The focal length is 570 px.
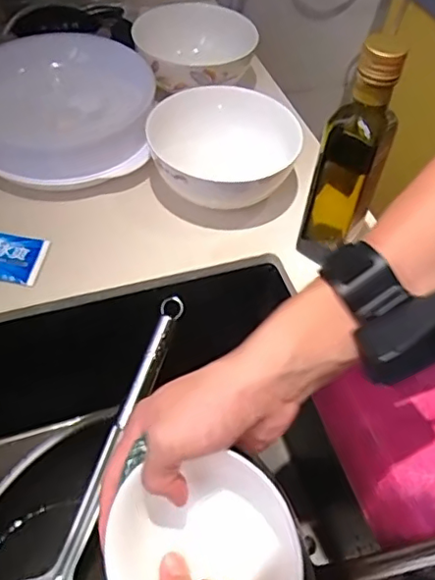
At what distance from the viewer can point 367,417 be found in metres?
0.459

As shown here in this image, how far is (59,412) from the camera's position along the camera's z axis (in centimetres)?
67.2

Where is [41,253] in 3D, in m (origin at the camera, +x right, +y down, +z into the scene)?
(-0.167, -0.035, 0.532)

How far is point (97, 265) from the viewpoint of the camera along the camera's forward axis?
54.0cm

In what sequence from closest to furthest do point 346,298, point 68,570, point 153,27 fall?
1. point 346,298
2. point 68,570
3. point 153,27

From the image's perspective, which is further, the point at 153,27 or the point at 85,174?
the point at 153,27

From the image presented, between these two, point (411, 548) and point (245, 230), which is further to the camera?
point (245, 230)

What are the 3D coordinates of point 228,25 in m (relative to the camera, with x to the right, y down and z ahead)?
(0.014, -0.347, 0.704)

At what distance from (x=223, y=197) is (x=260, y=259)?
71 mm

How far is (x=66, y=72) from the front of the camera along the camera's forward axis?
2.081 ft

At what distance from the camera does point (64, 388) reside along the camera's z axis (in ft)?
2.179

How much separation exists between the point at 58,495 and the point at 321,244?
1.169ft

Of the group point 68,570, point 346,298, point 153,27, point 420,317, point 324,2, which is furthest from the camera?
point 324,2

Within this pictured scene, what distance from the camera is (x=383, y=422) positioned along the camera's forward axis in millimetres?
451

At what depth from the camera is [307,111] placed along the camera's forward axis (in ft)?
3.723

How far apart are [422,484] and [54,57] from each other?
562mm

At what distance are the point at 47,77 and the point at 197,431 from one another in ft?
1.562

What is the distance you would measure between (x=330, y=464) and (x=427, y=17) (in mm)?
773

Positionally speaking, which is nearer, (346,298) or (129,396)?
(346,298)

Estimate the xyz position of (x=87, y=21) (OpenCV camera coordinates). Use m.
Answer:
(-0.175, -0.362, 0.719)

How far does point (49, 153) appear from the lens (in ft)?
1.739

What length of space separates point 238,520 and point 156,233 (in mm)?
279

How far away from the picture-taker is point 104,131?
2.016 ft
